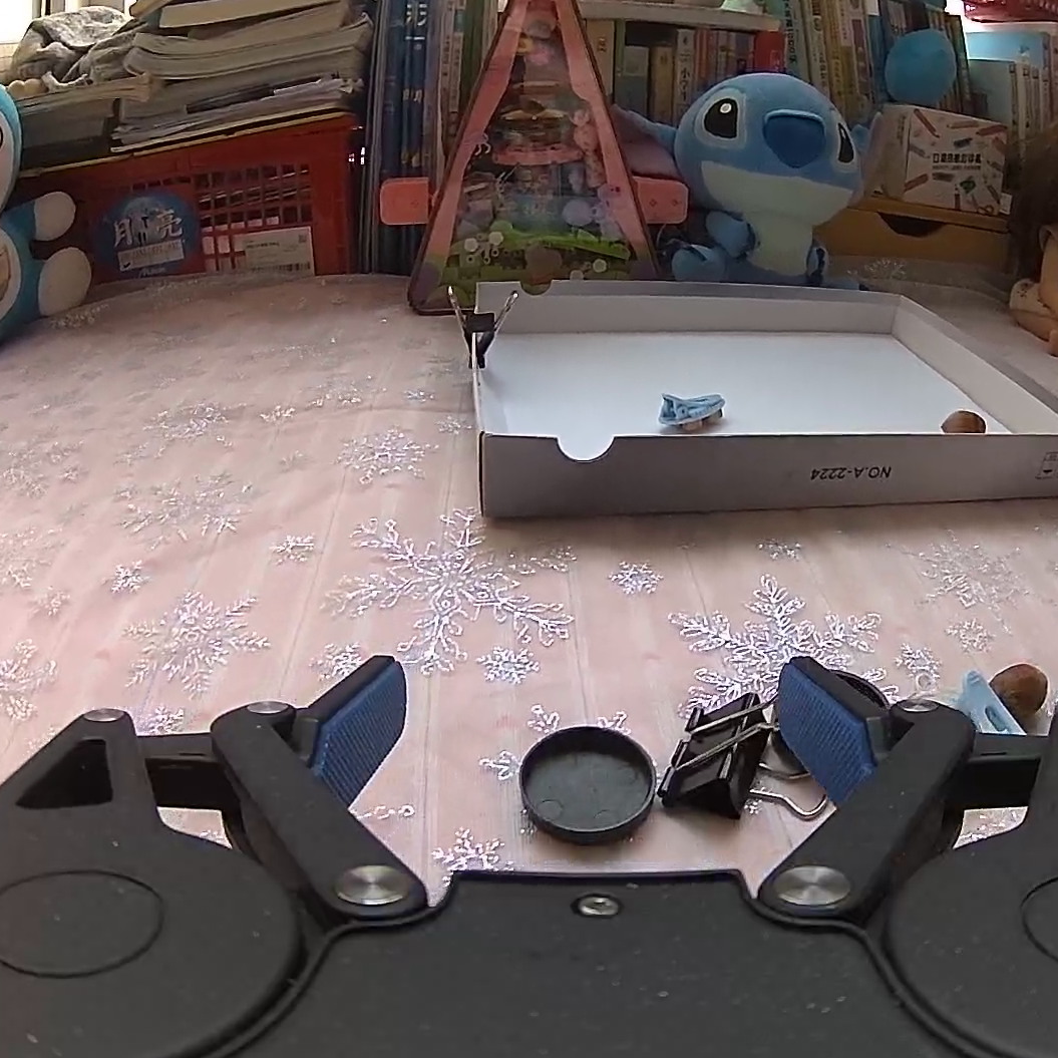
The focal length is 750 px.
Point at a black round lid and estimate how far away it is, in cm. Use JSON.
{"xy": [590, 784], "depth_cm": 17.9}
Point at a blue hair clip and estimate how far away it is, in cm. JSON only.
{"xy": [690, 410], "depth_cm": 35.3}
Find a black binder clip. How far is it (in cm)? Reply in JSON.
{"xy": [484, 328], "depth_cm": 37.9}
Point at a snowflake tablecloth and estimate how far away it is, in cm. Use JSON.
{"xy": [101, 559], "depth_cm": 24.4}
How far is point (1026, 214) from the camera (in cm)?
59.1
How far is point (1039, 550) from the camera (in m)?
0.286
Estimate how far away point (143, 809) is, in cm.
6.6
